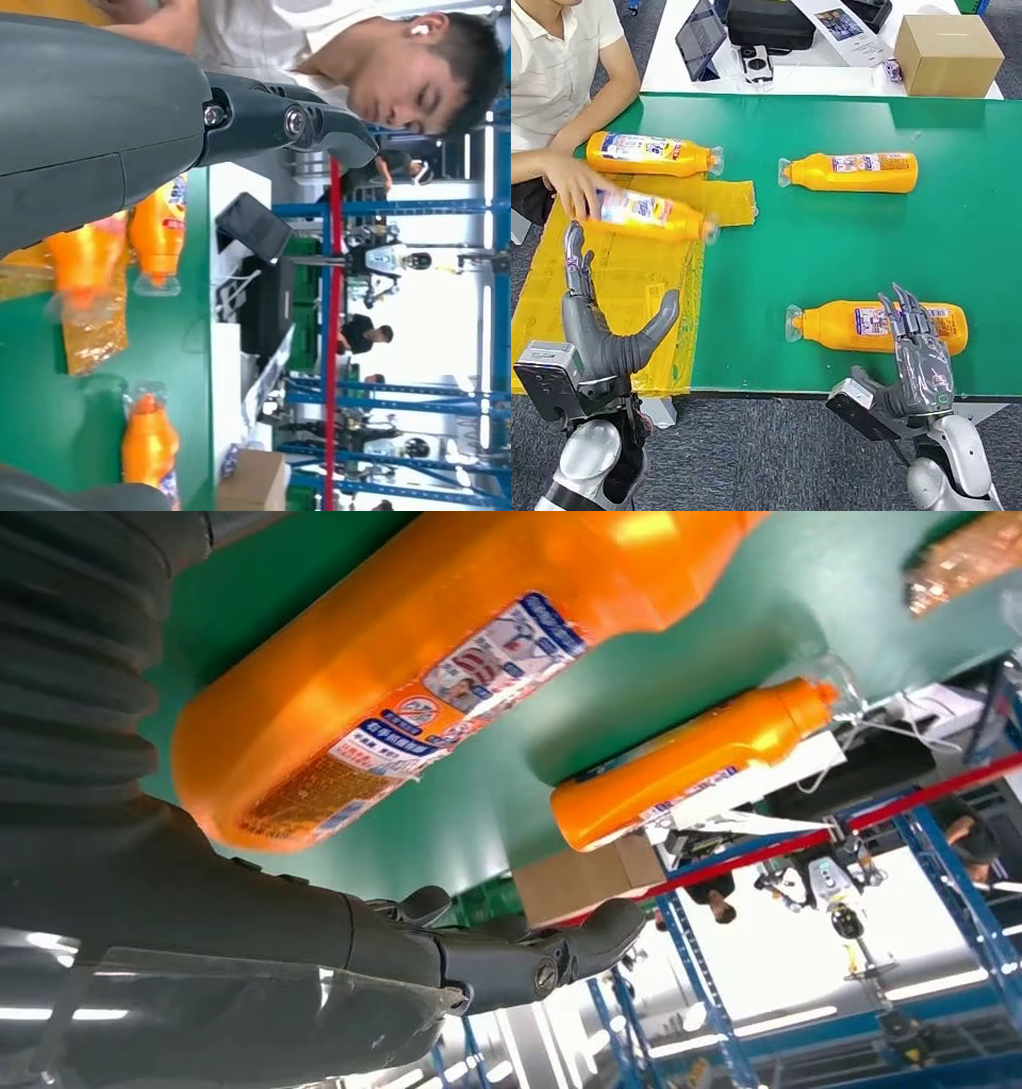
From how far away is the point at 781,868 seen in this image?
3818 millimetres

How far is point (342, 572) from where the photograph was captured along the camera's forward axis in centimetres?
21.2

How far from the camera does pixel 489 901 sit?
2927 millimetres
